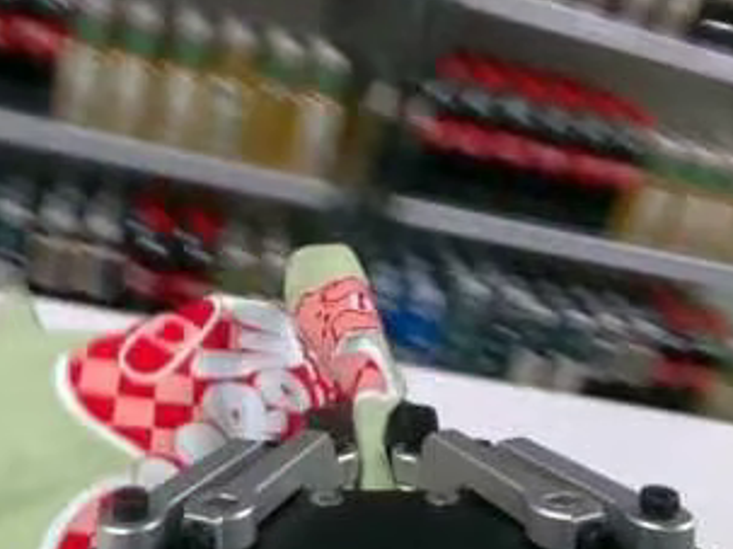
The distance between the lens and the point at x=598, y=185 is 1.36 m.
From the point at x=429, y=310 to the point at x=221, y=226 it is 0.38 m.
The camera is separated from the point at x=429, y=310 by 1.37 m.
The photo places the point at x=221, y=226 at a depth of 1.32 m.
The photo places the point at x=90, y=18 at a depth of 1.11 m.
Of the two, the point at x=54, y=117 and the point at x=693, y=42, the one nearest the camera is the point at x=54, y=117.
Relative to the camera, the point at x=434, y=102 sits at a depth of 1.22 m.
